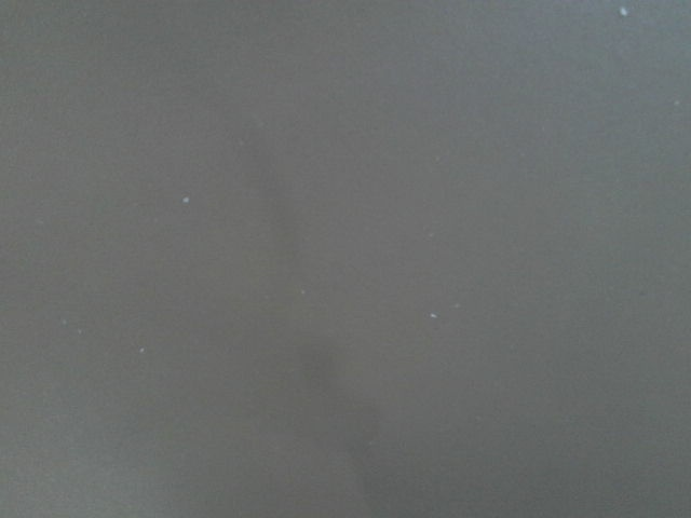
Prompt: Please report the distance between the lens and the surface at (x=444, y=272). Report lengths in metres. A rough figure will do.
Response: 0.17 metres

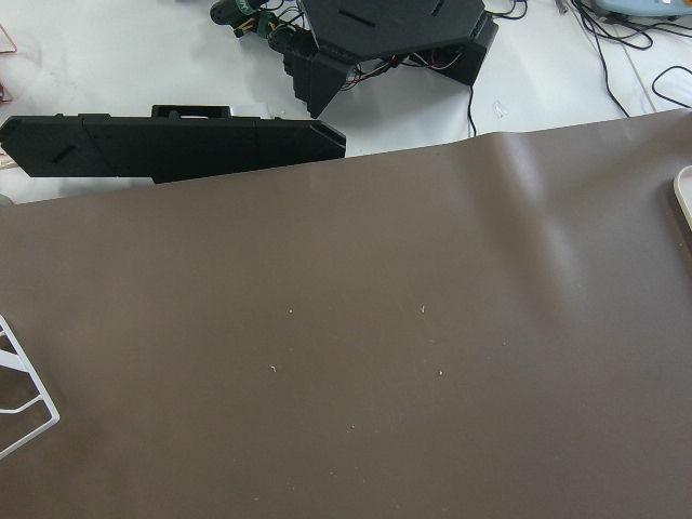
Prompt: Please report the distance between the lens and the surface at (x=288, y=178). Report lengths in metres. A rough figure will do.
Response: 0.60 metres

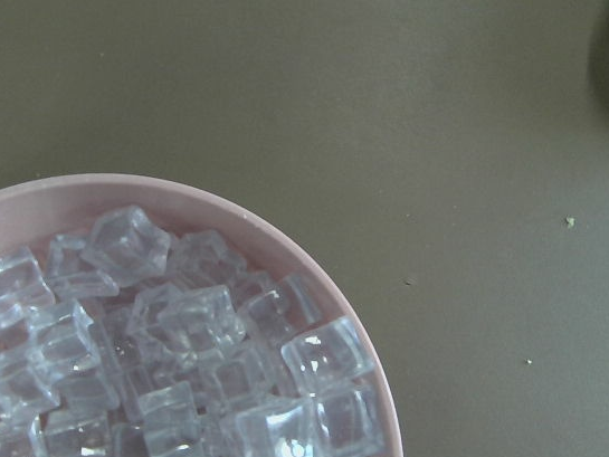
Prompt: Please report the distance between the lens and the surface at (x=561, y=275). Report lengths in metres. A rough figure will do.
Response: 0.29 metres

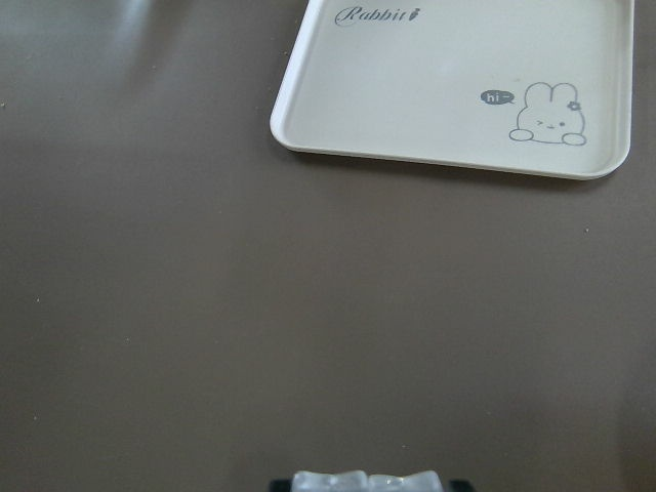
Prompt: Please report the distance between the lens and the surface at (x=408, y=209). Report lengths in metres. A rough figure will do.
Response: 0.40 metres

